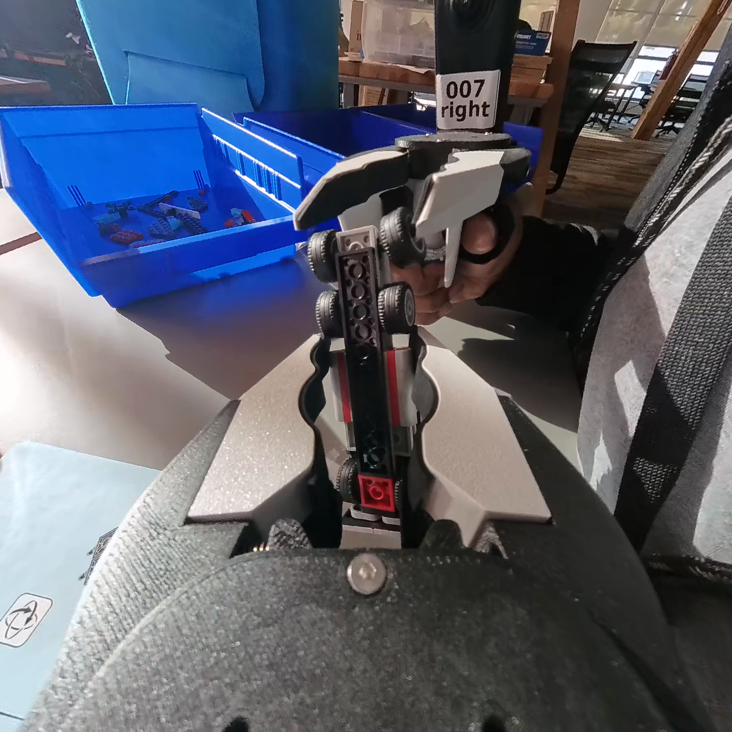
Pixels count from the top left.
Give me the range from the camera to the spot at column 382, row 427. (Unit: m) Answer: 0.125 metres or so.
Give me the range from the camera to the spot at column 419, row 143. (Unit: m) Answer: 0.185 metres or so.
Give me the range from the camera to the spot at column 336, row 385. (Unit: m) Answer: 0.133 metres or so.
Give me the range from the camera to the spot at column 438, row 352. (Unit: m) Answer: 0.115 metres or so.
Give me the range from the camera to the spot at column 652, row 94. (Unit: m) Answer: 4.101 metres or so.
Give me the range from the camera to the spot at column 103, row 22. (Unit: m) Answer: 0.431 metres or so.
